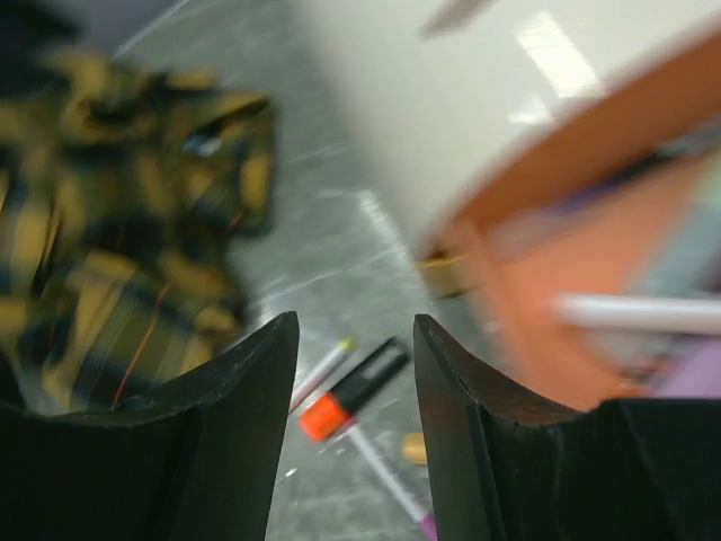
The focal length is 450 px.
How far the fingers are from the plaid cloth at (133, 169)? approximately 34.6 centimeters
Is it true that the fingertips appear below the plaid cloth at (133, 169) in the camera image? yes
